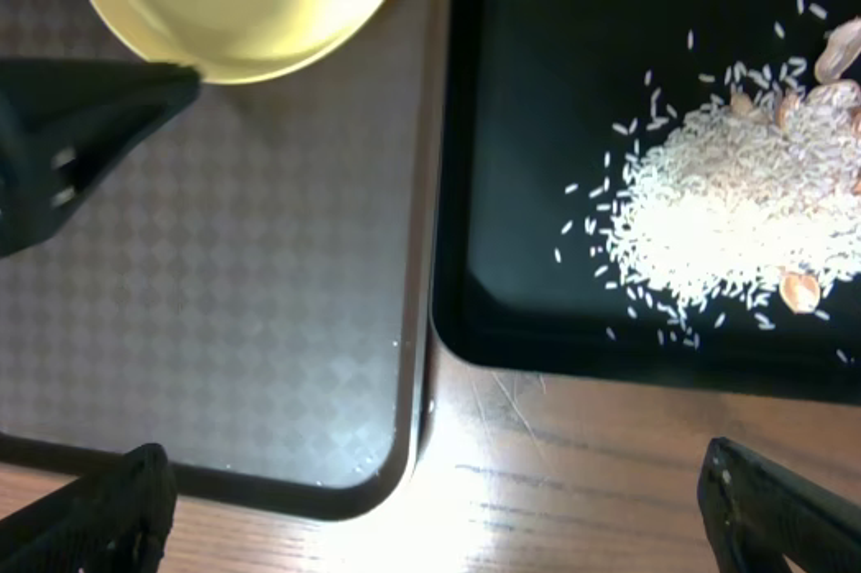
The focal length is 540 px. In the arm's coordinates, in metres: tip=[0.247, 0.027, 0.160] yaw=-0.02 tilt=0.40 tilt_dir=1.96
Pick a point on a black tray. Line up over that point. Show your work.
Black tray: at (513, 312)
Going straight down, the gripper lands at: (481, 350)
Gap right in the image ~ 0.014 m
Gap up in the image ~ 0.015 m
Image right, in the arm's axes = (cos(yaw), sin(yaw)) = (cos(-0.02), sin(-0.02)) = (1.000, -0.020)
Image up, in the arm's axes = (-sin(yaw), cos(yaw)) = (0.020, 1.000)
Move = gap right * image right + gap up * image up = 0.014 * (1.000, -0.020) + 0.015 * (0.020, 1.000) = (0.014, 0.015) m
Goal = tip + move = (0.247, 0.027) + (0.014, 0.015) = (0.261, 0.042) m
Length of the move = sqrt(0.014**2 + 0.015**2) = 0.021 m
Lined up already (within 0.02 m)? 0.021 >= 0.02, so no
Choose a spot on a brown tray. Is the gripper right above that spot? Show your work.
Brown tray: at (186, 330)
Going straight down, the gripper lands at: (481, 350)
Gap right in the image ~ -0.163 m
Gap up in the image ~ 0.001 m
Image right, in the arm's axes = (cos(yaw), sin(yaw)) = (cos(-0.02), sin(-0.02)) = (1.000, -0.020)
Image up, in the arm's axes = (-sin(yaw), cos(yaw)) = (0.020, 1.000)
Move = gap right * image right + gap up * image up = -0.163 * (1.000, -0.020) + 0.001 * (0.020, 1.000) = (-0.163, 0.004) m
Goal = tip + move = (0.247, 0.027) + (-0.163, 0.004) = (0.084, 0.031) m
Length of the move = sqrt((-0.163)**2 + 0.004**2) = 0.163 m
Lined up (within 0.02 m)? 0.163 >= 0.02, so no
